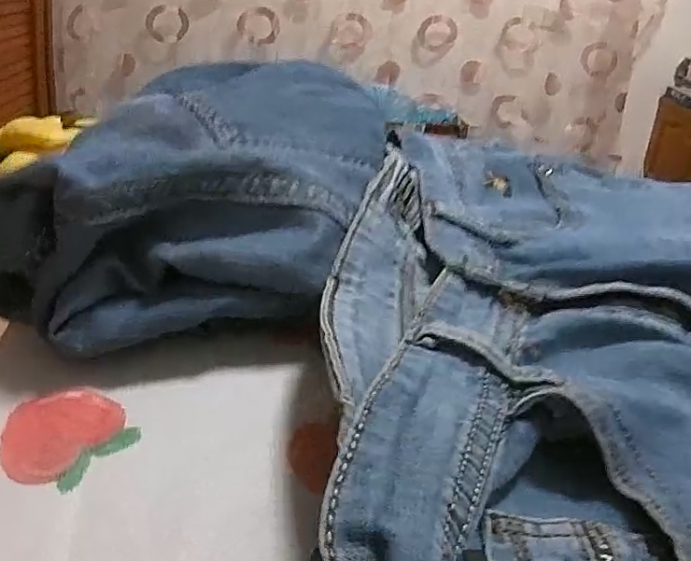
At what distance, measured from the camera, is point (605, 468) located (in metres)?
0.162

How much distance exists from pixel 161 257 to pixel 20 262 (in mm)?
56

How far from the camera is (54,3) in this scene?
1724mm

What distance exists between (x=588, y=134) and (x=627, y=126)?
0.188 m

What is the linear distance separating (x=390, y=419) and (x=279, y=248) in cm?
8.9

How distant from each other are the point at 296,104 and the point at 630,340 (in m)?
0.219

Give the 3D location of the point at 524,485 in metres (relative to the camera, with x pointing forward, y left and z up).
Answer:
(0.159, -0.054, -0.061)

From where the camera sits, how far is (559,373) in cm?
19.5

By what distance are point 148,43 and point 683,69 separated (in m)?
1.976

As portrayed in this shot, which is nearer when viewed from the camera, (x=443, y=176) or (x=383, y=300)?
(x=383, y=300)

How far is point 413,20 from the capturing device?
190.2 cm

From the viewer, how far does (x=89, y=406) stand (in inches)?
7.31

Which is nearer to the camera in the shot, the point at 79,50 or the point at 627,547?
the point at 627,547

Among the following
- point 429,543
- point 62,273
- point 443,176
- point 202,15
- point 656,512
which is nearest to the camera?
point 429,543

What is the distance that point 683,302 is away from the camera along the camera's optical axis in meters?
0.252

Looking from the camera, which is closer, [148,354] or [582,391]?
[582,391]

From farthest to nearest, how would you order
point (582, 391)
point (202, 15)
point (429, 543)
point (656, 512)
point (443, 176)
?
1. point (202, 15)
2. point (443, 176)
3. point (582, 391)
4. point (656, 512)
5. point (429, 543)

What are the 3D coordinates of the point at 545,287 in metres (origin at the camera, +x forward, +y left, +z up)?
(0.254, -0.091, -0.001)

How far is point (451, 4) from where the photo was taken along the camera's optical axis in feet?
6.167

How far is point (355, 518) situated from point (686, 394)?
15.6 centimetres

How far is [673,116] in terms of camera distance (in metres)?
1.942

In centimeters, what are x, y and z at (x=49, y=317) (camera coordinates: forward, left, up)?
(20.1, 11.4, -0.8)

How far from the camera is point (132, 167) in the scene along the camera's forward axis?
0.670 ft
